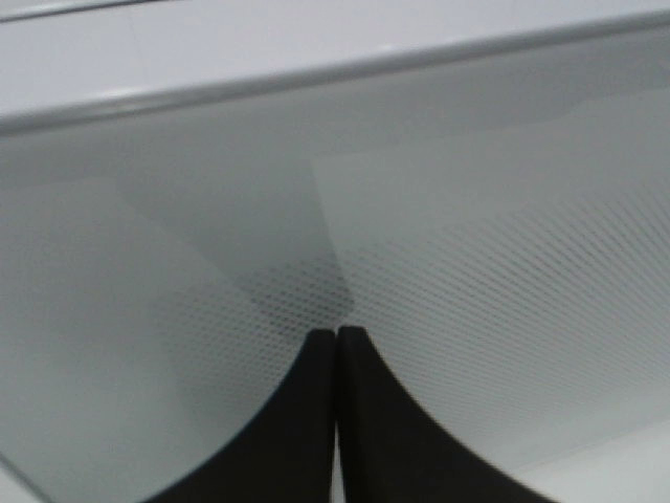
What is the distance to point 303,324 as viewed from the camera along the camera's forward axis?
5.35 inches

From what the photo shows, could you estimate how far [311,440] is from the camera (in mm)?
72

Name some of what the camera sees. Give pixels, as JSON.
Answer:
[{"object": "dotted door mesh", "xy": [504, 282]}]

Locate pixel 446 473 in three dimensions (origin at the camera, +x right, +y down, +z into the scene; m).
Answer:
(0.014, 0.030, 0.063)

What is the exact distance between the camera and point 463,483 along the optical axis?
6.1 centimetres

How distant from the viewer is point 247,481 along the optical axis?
6.2cm

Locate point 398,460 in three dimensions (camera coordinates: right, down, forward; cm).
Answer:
(0.8, 3.0, 6.7)

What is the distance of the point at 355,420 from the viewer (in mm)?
80

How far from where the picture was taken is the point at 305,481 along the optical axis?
6.2cm

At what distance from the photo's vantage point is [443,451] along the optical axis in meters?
0.069

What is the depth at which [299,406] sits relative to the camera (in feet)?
0.270
